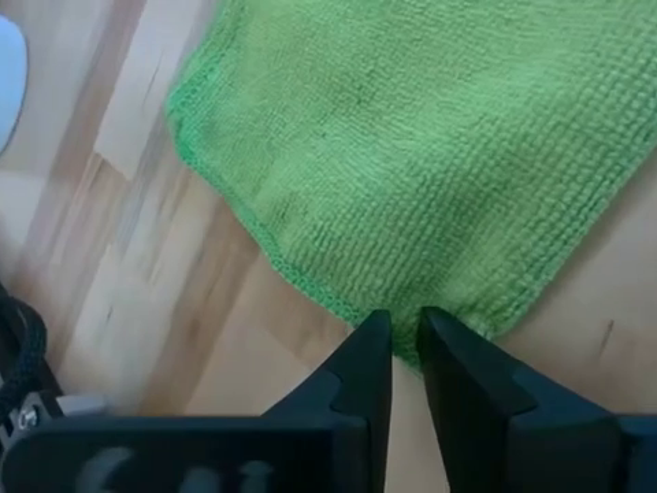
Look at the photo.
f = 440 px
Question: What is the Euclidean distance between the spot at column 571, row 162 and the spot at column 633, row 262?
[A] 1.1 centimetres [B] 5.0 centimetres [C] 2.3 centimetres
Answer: [C] 2.3 centimetres

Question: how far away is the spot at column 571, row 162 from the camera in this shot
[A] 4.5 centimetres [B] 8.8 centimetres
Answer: [B] 8.8 centimetres

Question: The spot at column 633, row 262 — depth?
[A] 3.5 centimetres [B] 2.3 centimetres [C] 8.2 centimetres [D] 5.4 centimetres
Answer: [C] 8.2 centimetres

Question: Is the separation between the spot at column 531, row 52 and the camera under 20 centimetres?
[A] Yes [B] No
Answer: [A] Yes

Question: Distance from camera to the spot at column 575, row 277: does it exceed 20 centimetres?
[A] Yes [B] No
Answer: [B] No

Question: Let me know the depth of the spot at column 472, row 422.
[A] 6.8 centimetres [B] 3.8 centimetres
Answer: [A] 6.8 centimetres

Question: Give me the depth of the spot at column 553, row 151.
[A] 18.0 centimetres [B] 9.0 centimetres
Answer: [B] 9.0 centimetres

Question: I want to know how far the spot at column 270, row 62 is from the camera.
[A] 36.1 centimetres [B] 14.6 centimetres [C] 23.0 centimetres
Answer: [B] 14.6 centimetres

